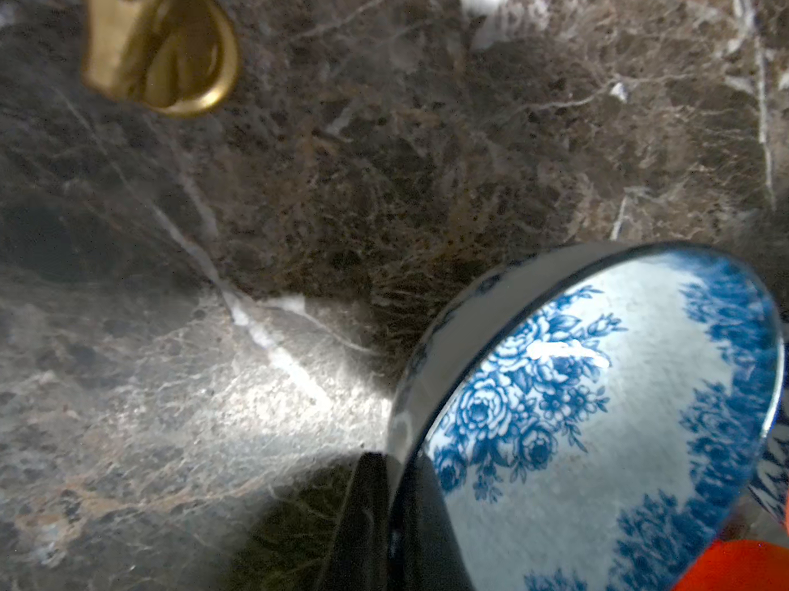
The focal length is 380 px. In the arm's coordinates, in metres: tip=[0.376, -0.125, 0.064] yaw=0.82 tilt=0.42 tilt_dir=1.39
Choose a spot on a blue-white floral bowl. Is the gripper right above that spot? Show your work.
Blue-white floral bowl: at (588, 392)
Spot straight below the gripper: (349, 373)
Offset right in the picture ≈ 0.084 m
Offset up in the picture ≈ -0.009 m
Picture right, in the arm's axes = (cos(yaw), sin(yaw)) = (cos(0.82), sin(0.82)) = (0.682, 0.731)
Picture up, in the arm's axes = (-sin(yaw), cos(yaw)) = (-0.731, 0.682)
Move = offset right × picture right + offset up × picture up = 0.084 × (0.682, 0.731) + (-0.009) × (-0.731, 0.682) = (0.064, 0.055) m
Goal = tip + move = (0.376, -0.125) + (0.064, 0.055) = (0.440, -0.070) m
Length of the move = √(0.064² + 0.055²) = 0.084 m
Lined up (within 0.02 m)? 0.084 ≥ 0.02, so no
